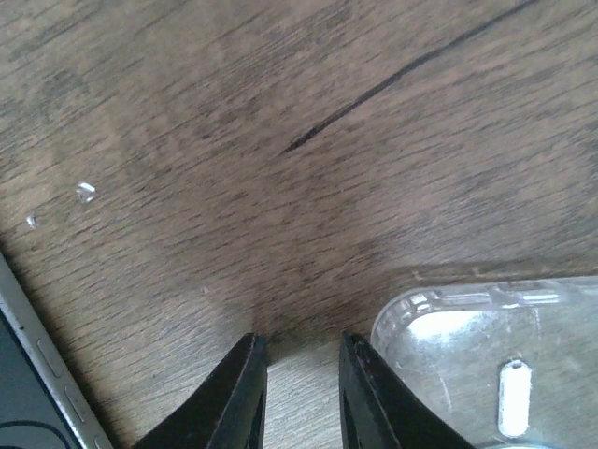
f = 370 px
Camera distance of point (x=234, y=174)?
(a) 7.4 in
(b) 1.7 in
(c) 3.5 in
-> (c)
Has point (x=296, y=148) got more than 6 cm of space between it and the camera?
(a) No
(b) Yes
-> (b)
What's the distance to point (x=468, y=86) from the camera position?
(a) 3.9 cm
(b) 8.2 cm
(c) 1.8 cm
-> (b)
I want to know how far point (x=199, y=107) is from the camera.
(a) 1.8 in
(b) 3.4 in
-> (b)
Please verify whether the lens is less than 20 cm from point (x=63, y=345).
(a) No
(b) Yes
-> (b)
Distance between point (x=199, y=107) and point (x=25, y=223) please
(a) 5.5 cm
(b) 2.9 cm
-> (a)
